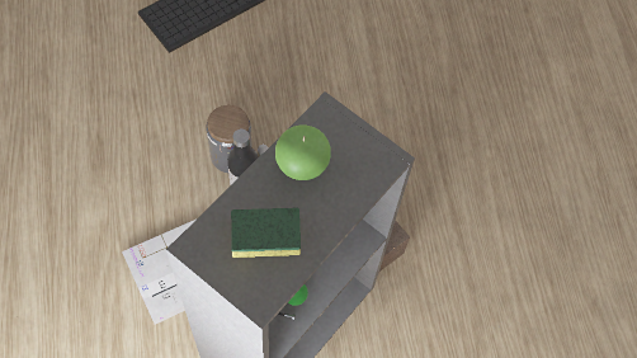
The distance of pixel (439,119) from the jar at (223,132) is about 1.6 ft.
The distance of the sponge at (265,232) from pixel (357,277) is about 2.0 ft.
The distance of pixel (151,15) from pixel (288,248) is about 3.4 ft.
